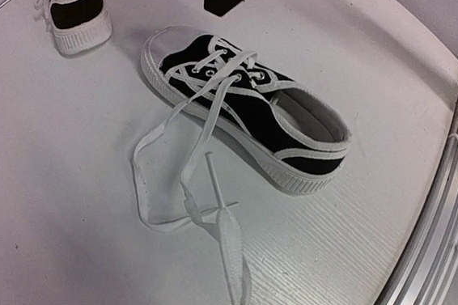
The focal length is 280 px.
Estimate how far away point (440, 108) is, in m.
0.376
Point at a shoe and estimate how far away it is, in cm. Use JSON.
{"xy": [294, 135], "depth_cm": 21.2}
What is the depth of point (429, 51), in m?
0.420
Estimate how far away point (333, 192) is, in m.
0.292
